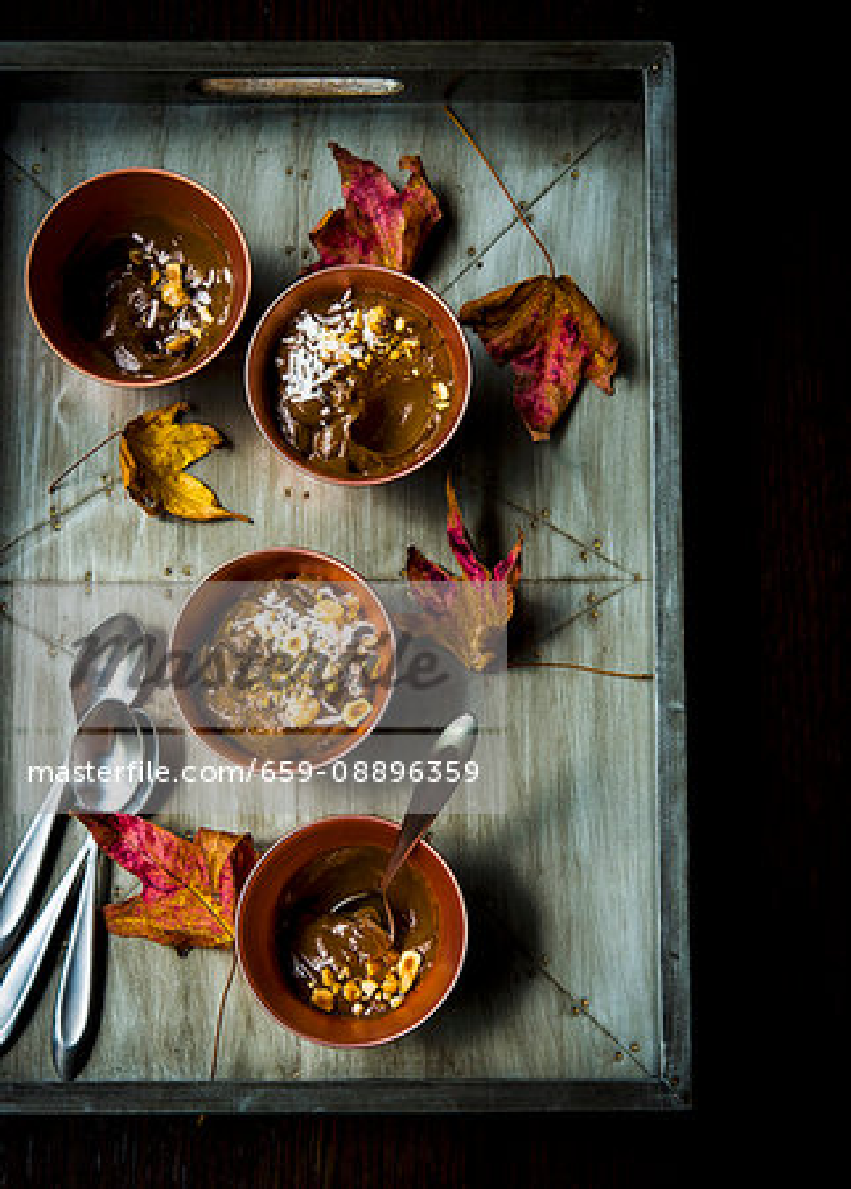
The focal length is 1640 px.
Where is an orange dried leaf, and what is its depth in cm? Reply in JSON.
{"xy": [466, 593], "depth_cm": 66.0}
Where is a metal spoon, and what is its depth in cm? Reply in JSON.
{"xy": [85, 936], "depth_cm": 65.7}
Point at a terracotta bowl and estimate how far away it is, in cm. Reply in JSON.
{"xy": [268, 918], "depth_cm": 64.0}
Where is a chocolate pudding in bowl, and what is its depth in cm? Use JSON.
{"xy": [358, 373], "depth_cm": 65.5}
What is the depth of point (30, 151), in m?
0.684
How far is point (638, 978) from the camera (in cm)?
66.2
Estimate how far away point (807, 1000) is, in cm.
73.3
